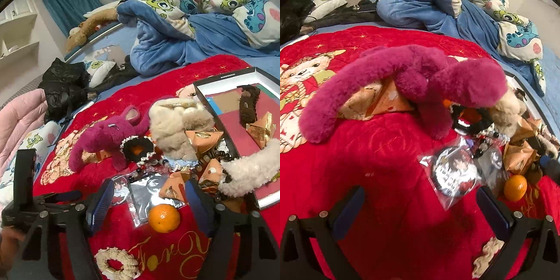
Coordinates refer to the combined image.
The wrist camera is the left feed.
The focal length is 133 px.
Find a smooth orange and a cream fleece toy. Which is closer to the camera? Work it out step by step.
Smooth orange: at (163, 218), depth ≈ 13.6 cm
Cream fleece toy: at (177, 127), depth ≈ 18.2 cm
Compare the depths: 13.6 < 18.2
Closer: smooth orange
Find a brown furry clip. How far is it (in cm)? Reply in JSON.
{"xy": [247, 105], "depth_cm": 17.4}
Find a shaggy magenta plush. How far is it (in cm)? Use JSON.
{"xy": [106, 138], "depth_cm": 22.3}
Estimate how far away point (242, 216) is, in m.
0.062
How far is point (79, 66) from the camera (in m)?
0.962
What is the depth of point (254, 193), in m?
0.094
